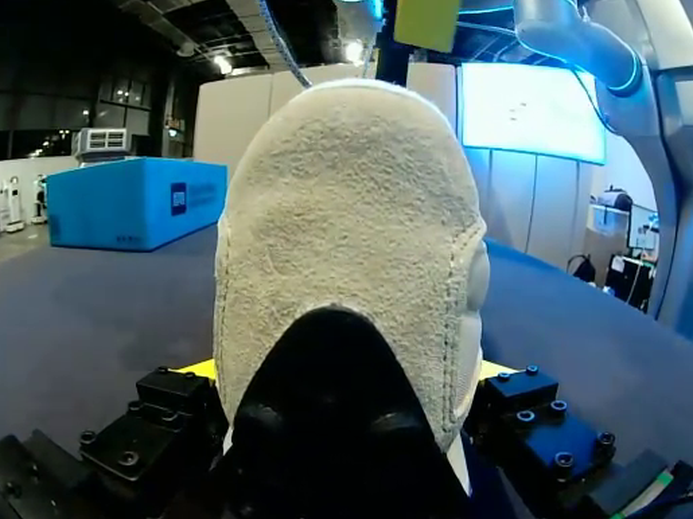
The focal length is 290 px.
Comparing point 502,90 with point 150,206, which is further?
point 502,90

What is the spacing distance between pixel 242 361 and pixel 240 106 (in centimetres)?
274.3

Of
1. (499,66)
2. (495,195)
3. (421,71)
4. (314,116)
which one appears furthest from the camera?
(495,195)

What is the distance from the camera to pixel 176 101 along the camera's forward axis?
4.680 m

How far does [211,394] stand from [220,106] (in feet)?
9.342

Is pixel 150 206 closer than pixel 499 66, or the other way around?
pixel 150 206

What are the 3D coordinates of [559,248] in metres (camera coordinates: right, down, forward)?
(1.972, -0.086, 2.105)

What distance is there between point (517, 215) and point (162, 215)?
2.481 m

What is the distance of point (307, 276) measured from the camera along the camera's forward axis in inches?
2.01

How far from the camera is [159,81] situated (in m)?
4.321

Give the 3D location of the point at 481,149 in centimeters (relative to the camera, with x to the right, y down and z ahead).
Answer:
(97.9, -78.9, 179.3)

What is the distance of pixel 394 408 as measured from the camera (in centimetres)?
4.5

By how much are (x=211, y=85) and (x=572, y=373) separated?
3.063 meters

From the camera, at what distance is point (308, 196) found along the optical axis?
1.99 inches

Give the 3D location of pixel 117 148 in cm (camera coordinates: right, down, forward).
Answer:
(-246.5, -115.8, 214.2)

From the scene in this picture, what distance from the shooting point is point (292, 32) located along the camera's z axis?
395.1 centimetres

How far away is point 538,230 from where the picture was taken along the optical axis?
6.918 feet

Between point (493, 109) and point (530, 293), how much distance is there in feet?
6.058

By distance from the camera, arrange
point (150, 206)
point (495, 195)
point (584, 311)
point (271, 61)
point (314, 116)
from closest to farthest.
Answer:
point (314, 116)
point (584, 311)
point (150, 206)
point (495, 195)
point (271, 61)

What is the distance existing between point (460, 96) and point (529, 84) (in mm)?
544

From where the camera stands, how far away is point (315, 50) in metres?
4.456

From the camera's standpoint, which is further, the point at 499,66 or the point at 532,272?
the point at 499,66

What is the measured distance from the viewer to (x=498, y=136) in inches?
62.33
